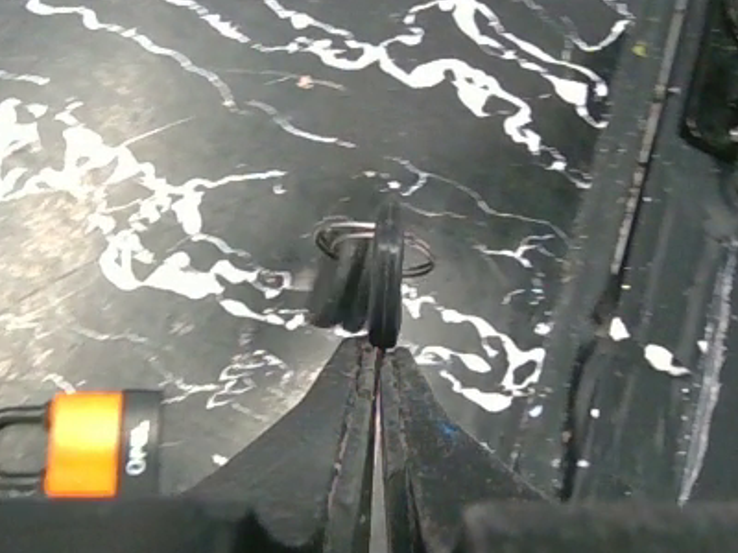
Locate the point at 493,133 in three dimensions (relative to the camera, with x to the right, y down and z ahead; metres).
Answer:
(0.066, -0.075, 0.418)

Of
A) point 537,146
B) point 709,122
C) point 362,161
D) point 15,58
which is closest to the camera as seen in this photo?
point 15,58

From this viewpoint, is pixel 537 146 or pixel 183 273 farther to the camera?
pixel 537 146

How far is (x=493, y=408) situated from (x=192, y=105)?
0.20 metres

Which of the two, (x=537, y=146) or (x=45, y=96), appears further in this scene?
(x=537, y=146)

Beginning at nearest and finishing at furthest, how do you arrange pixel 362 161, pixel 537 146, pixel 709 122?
pixel 362 161 → pixel 537 146 → pixel 709 122

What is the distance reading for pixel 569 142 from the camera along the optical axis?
1.420 ft

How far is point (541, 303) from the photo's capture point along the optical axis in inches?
16.19

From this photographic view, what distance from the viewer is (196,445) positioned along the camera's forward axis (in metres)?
0.34

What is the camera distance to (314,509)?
2.84 inches

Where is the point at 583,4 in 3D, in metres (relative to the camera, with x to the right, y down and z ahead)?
(0.124, -0.157, 0.452)

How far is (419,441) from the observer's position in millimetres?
95

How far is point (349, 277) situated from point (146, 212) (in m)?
0.23

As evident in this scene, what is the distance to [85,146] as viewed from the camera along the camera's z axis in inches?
13.76

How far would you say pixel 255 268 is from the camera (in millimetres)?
366

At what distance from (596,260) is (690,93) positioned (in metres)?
0.13

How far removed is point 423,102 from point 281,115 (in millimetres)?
76

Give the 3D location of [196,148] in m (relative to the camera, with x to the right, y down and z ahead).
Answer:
(-0.079, -0.059, 0.365)

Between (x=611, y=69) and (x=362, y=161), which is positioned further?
(x=611, y=69)

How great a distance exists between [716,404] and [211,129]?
1.005ft

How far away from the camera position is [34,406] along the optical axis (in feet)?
1.07

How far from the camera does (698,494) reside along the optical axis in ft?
1.39

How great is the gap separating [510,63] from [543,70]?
21mm
